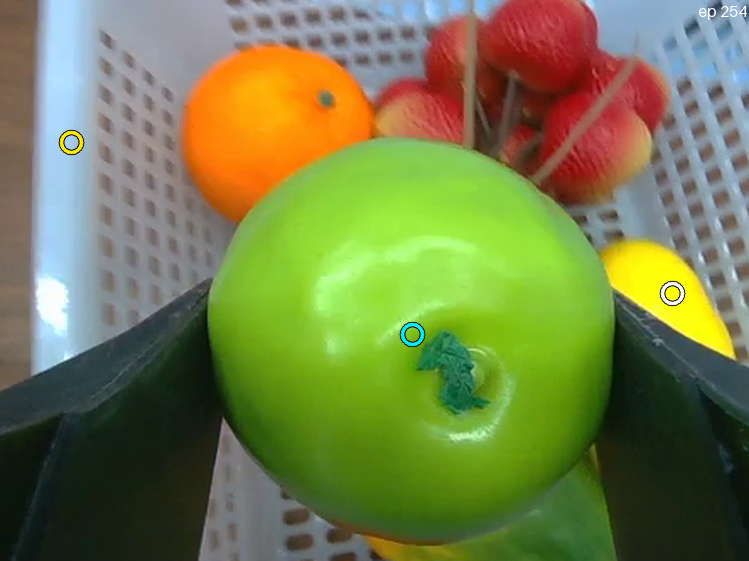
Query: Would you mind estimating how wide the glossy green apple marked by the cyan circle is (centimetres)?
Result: 6.9 cm, roughly.
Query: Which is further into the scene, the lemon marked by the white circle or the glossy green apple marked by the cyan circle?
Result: The lemon.
